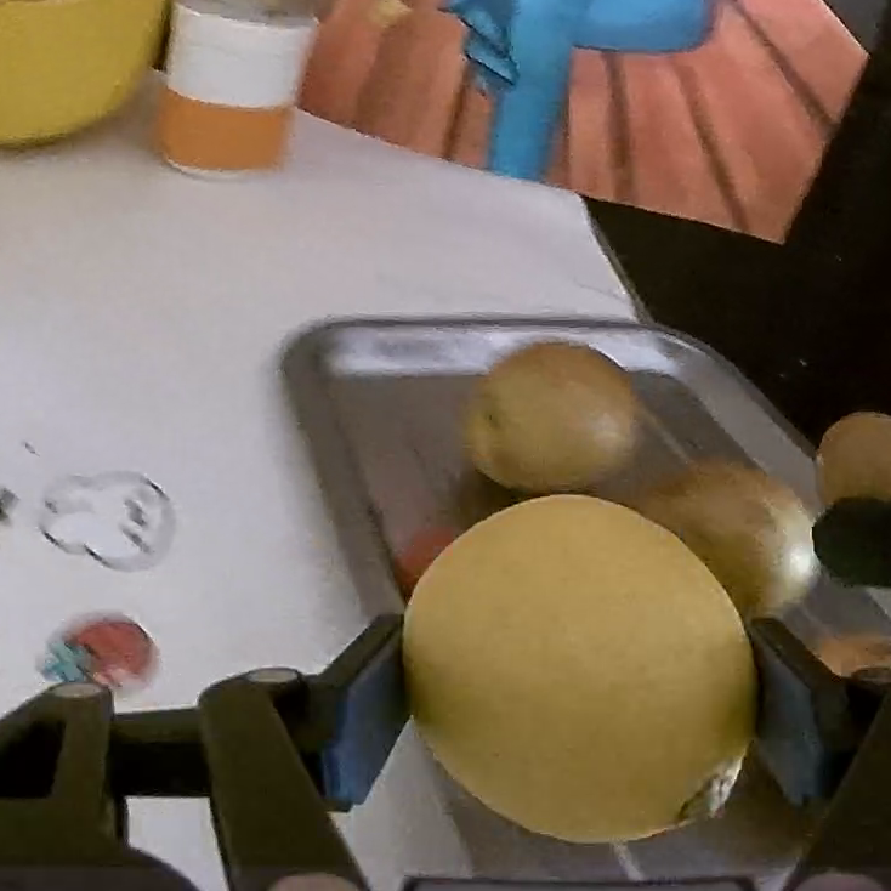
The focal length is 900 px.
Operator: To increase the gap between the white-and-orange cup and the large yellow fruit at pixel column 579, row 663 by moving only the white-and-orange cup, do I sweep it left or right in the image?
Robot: Left.
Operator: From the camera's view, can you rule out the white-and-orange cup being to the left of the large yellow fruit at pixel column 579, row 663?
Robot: No.
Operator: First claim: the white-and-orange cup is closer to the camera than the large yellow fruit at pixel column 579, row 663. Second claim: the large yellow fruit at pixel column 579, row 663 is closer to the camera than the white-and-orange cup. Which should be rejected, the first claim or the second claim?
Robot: The first claim.
